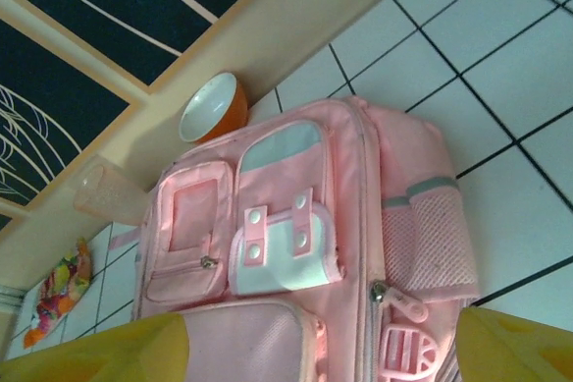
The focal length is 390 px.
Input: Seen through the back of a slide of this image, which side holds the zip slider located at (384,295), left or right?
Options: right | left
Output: left
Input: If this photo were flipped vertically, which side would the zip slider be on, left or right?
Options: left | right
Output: right
